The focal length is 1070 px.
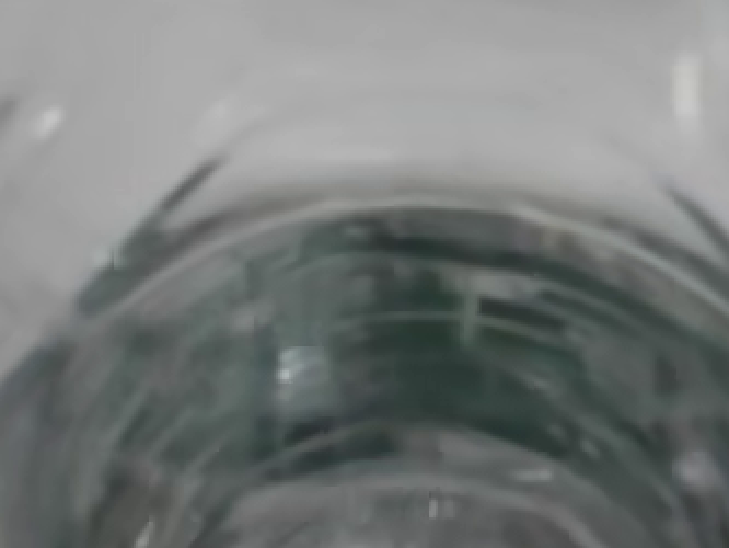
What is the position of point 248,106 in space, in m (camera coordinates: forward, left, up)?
(0.324, 0.035, 0.050)

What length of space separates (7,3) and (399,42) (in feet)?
0.451

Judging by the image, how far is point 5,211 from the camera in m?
0.278

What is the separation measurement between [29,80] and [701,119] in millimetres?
205

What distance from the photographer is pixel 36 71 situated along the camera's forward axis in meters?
0.338

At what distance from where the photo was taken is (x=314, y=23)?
0.366 m

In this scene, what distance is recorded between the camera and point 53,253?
0.262 metres

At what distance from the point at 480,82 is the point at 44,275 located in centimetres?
15.0

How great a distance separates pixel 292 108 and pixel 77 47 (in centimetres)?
7.9

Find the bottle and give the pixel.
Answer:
(449, 411)

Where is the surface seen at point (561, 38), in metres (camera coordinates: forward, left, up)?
(0.360, -0.067, 0.080)

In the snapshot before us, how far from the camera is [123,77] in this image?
0.335 metres

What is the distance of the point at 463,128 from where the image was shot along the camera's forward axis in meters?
0.313

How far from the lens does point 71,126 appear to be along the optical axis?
12.34 inches

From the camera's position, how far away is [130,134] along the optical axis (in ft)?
1.016
